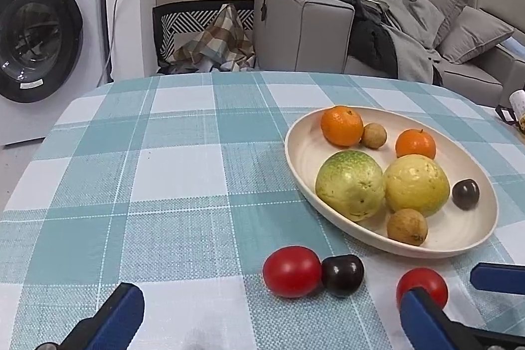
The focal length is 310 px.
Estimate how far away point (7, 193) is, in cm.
81.8
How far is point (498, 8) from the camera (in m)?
1.37
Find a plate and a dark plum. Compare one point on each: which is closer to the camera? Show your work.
Plate: at (469, 234), depth ~ 20.8 cm
Dark plum: at (342, 275), depth ~ 16.2 cm
Depths: 16.2 < 20.8
Answer: dark plum
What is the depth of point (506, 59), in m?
1.09
